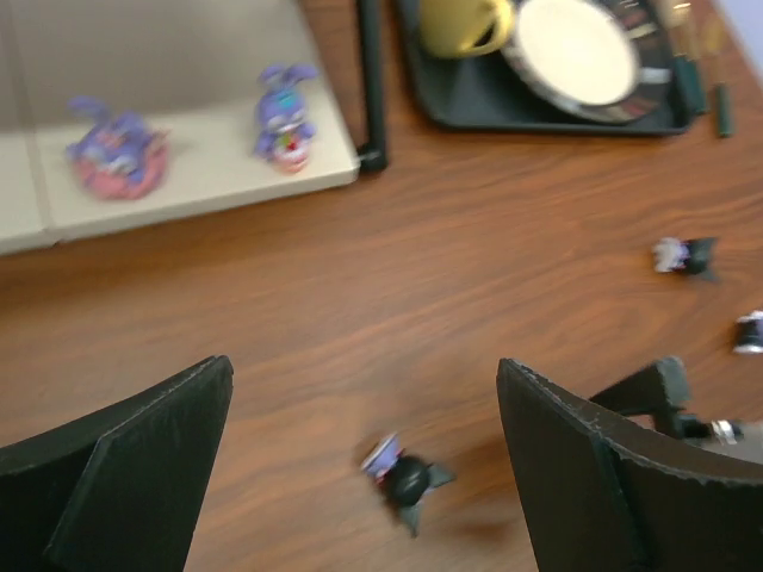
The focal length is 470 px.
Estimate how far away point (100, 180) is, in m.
0.306
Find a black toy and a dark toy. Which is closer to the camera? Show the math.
Black toy: pixel (684, 256), depth ≈ 45.9 cm
Dark toy: pixel (407, 477), depth ≈ 32.3 cm
Comparison: 32.3 < 45.9
Answer: dark toy
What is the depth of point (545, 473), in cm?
10.5
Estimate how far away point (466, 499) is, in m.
0.361
